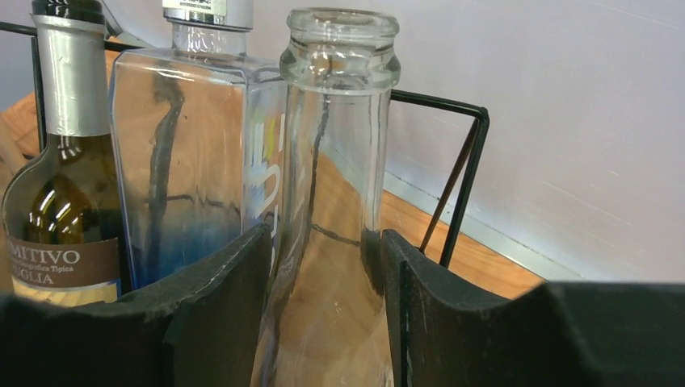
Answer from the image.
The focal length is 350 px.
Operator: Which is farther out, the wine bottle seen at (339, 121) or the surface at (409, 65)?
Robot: The surface at (409, 65)
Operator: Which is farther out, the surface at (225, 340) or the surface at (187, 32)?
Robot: The surface at (187, 32)
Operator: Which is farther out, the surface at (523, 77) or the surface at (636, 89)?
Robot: The surface at (523, 77)
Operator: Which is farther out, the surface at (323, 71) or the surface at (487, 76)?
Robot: The surface at (487, 76)
